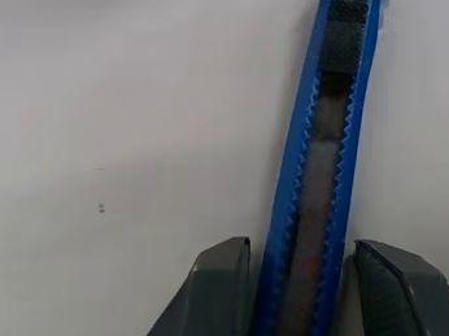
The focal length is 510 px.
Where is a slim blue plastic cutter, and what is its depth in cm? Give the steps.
Pixel: (317, 209)
Edge pixels: (271, 209), (347, 221)
Size in the image = sqrt((347 - 271)^2 + (221 - 209)^2) = 77 px
Real size: about 1.4 cm
Depth = focal length * real size / size in the image = 510 * 1.4 / 77 = 9.3 cm
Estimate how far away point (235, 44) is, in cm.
11.3
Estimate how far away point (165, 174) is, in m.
0.102
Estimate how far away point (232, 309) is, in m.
0.070
